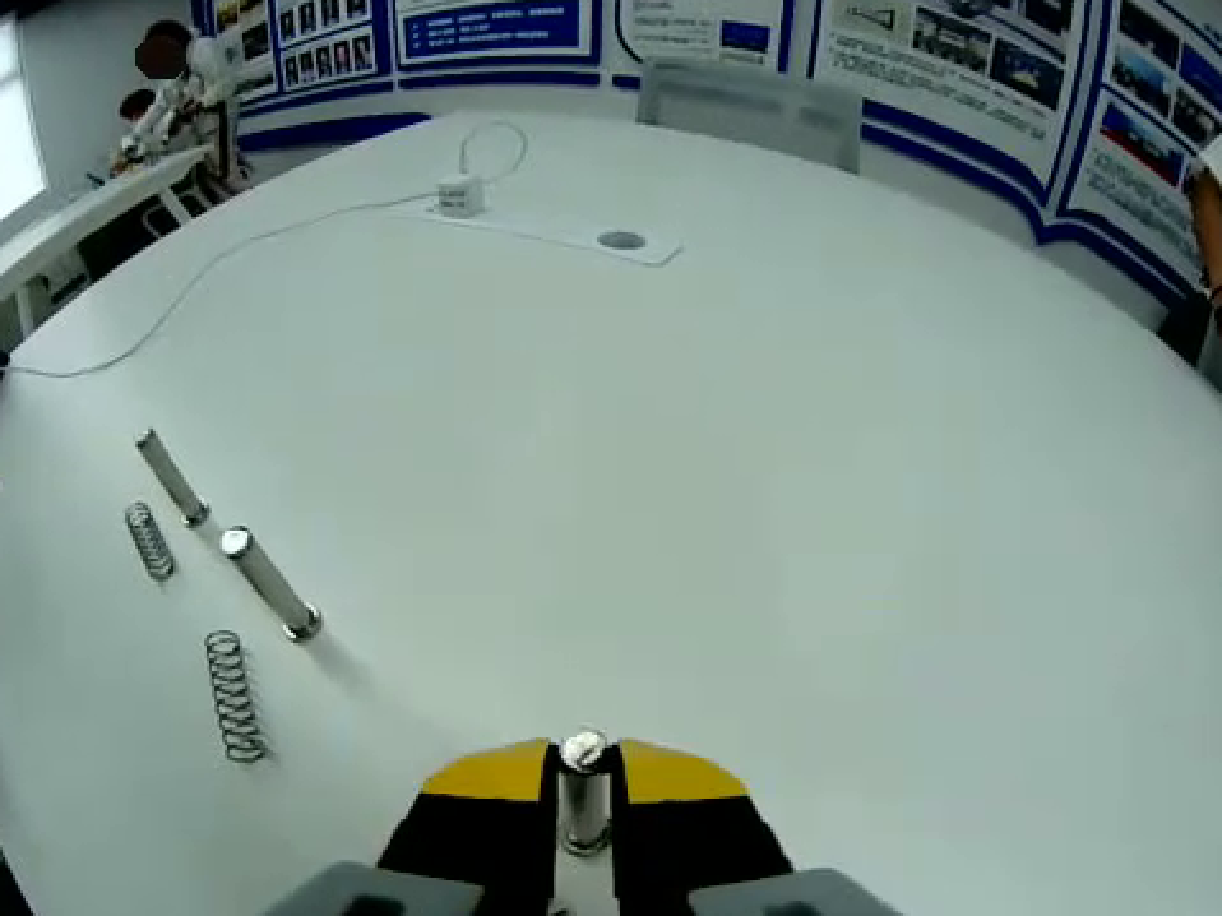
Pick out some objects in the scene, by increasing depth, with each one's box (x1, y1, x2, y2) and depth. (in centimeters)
- metal coil spring: [204, 630, 268, 763], 15.9 cm
- metal coil spring: [125, 500, 176, 582], 20.0 cm
- white power strip: [388, 199, 684, 268], 41.4 cm
- white plug adapter: [436, 174, 485, 219], 43.5 cm
- gray chair: [638, 61, 862, 174], 76.1 cm

